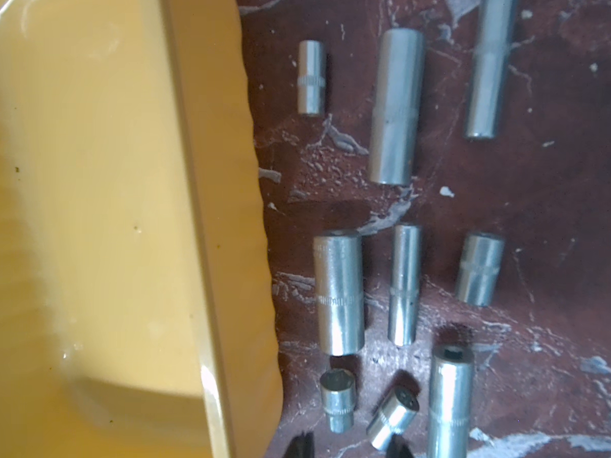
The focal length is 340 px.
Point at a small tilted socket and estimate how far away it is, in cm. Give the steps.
Position in the image: (391, 418)
Edge pixels: (373, 447), (409, 391)
Span in pixels = √((409 - 373)² + (447 - 391)²) = 67 px
True span ≈ 2.8 cm
Depth = focal length · true span / span in pixels = 340 · 2.8 / 67 = 14.2 cm
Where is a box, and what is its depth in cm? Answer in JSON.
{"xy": [99, 211], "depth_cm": 17.6}
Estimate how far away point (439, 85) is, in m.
0.130
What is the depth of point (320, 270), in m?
0.138
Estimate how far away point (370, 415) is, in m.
0.167
